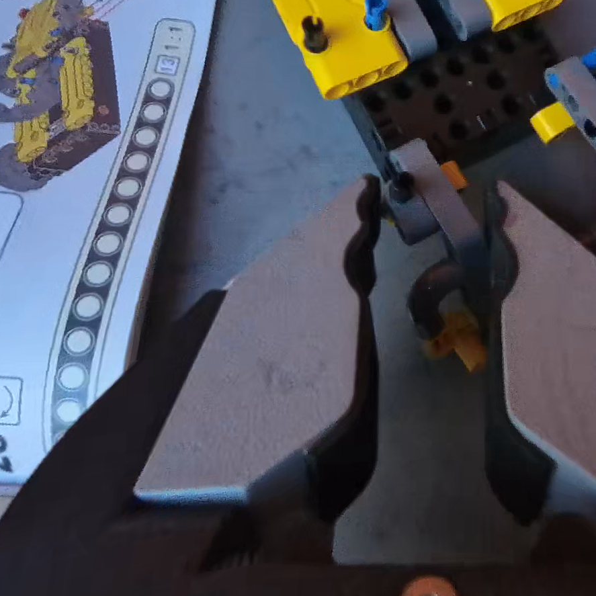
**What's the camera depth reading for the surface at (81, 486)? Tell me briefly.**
Depth: 0.076 metres.

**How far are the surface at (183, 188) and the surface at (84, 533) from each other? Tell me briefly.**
Straight line: 0.110 metres.

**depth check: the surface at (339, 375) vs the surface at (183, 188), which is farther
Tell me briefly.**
Looks like the surface at (183, 188).

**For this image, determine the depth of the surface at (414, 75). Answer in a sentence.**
I'd say 0.133 metres.

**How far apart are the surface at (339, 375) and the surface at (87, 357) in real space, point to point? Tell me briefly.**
Roughly 0.085 metres in a straight line.

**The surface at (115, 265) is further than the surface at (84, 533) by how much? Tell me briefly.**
0.080 metres, approximately.

